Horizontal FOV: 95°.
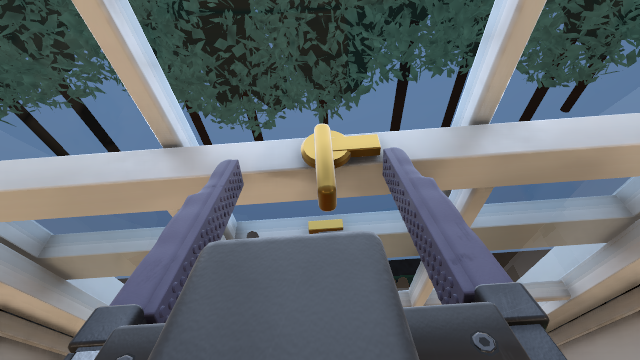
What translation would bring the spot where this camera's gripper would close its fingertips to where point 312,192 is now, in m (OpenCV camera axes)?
(-0.001, 0.016, 0.041)

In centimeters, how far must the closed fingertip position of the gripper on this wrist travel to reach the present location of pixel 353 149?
3.5

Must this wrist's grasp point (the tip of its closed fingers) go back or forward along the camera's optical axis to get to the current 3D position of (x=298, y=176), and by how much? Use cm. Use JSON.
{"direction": "forward", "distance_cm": 2.8}

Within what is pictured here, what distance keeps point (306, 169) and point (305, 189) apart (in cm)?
2.0

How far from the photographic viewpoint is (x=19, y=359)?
0.367 m

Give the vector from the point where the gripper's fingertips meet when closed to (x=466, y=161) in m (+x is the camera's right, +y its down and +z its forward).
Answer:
(0.101, -0.005, 0.025)

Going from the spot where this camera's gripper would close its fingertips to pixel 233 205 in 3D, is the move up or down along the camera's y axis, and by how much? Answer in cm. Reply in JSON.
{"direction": "down", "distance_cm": 2.0}

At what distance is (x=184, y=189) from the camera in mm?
201

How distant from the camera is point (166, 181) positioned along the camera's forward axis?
0.194 meters

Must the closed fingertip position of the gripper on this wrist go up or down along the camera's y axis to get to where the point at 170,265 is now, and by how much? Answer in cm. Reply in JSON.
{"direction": "down", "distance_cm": 3.5}

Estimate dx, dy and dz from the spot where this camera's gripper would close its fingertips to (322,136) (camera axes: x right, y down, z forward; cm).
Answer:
(0.6, -1.7, 0.0)

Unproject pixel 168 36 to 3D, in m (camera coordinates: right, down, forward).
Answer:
(-1.950, -1.847, 3.772)

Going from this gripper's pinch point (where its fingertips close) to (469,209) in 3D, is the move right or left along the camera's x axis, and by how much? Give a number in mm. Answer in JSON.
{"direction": "right", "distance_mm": 126}

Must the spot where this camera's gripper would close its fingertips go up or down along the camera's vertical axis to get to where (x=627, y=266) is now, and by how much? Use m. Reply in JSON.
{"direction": "down", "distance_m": 0.107}

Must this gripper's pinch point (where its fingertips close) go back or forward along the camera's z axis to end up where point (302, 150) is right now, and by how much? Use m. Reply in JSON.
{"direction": "forward", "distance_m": 0.023}

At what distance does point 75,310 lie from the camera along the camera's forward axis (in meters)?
0.378

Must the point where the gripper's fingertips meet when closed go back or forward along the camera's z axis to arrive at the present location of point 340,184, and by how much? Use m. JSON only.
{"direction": "forward", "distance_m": 0.036}

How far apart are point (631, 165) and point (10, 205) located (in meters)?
0.434

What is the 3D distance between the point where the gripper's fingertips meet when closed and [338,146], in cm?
3.1
